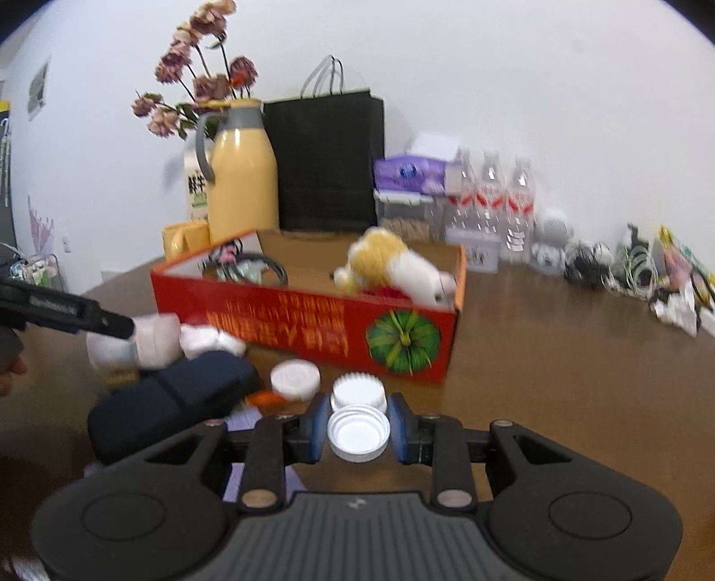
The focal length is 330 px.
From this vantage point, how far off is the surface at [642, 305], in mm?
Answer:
454
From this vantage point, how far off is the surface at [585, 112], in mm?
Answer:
467
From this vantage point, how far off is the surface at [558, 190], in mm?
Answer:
566
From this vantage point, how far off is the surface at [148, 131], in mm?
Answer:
788
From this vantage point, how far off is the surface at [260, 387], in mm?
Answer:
247
